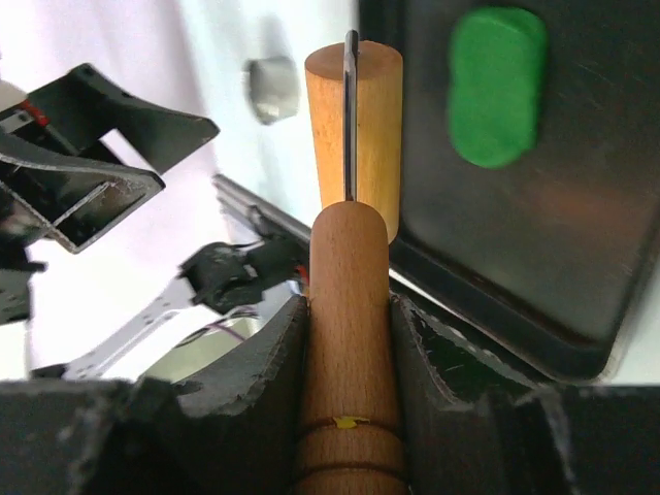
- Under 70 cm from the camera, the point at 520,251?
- yep
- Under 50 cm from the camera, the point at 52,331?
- nope
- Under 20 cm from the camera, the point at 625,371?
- nope
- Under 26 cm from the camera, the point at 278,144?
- nope
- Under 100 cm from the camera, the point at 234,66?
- yep
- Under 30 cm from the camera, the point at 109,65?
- nope
